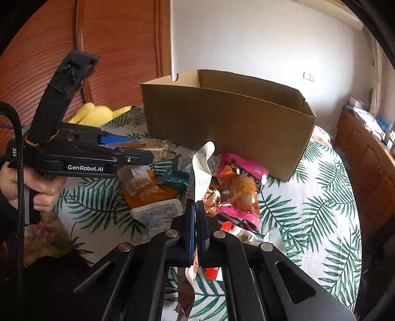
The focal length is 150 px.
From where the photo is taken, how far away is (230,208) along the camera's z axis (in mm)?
165

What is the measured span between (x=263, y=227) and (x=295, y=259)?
6.6 centimetres

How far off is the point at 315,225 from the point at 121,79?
116.2 centimetres

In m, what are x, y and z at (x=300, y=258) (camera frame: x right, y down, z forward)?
(0.134, 0.118, 0.127)

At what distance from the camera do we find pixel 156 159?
19.8 centimetres

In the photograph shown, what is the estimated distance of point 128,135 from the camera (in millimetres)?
338

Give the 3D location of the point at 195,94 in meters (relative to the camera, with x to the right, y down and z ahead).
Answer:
(0.002, -0.104, 0.212)

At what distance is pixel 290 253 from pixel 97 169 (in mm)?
230

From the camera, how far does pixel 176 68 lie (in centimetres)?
197.3

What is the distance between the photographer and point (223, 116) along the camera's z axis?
0.214m

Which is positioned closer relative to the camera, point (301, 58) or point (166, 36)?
point (301, 58)

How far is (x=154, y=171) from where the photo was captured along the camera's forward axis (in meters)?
0.249

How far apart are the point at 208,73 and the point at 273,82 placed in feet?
0.623

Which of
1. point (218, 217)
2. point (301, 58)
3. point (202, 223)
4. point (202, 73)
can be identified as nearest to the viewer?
point (202, 223)

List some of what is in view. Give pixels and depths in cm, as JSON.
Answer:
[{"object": "silver pouch", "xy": [201, 171], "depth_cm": 14.4}]

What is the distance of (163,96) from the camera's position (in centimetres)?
24.4

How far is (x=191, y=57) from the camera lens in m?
1.779

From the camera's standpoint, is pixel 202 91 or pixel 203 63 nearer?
pixel 202 91
